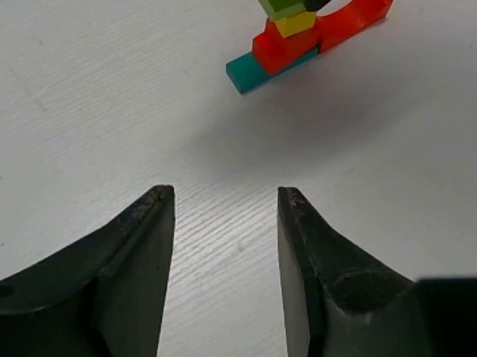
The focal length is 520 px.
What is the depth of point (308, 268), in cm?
8.6
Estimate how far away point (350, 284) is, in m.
0.078
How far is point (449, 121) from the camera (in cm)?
42.6
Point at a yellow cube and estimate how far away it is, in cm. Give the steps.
Position in the image: (288, 27)
Edges: (278, 29), (315, 17)
Apparent span = sqrt((315 - 278)**2 + (29 - 17)**2) = 39 px
Physical span ~ 2.9 cm
Depth = focal length * physical span / apparent span = 520 * 2.9 / 39 = 38.7 cm
